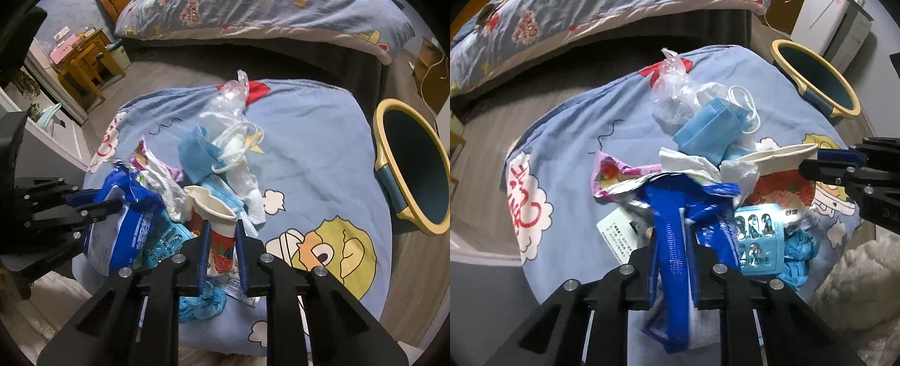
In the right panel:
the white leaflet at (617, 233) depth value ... 158 mm
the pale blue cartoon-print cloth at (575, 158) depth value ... 201 mm
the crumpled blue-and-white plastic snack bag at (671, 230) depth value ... 107 mm
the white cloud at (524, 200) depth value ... 167 mm
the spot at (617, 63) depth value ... 616 mm
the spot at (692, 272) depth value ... 80 mm
